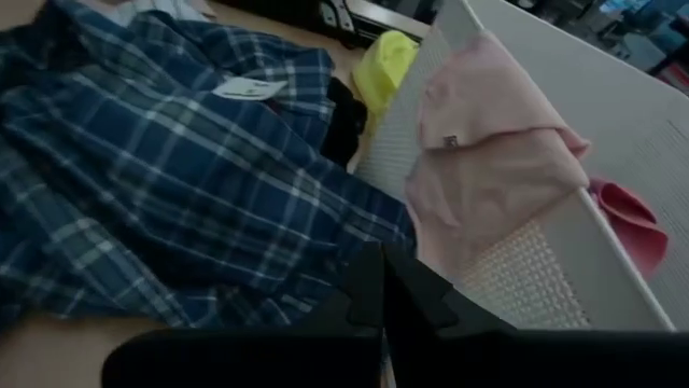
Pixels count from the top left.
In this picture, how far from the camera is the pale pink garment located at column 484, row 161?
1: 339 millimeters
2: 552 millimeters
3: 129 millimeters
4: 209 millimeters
4

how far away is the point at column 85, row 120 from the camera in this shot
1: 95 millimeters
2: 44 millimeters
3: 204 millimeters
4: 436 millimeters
3

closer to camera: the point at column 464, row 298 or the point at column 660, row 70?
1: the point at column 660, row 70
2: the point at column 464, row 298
2

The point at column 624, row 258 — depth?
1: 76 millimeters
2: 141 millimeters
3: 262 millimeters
2

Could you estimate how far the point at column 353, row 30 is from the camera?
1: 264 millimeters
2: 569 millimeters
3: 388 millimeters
2

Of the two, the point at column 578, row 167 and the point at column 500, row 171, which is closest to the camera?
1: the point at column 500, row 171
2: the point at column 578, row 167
2

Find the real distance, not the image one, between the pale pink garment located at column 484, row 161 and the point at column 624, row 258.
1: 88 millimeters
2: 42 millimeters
1

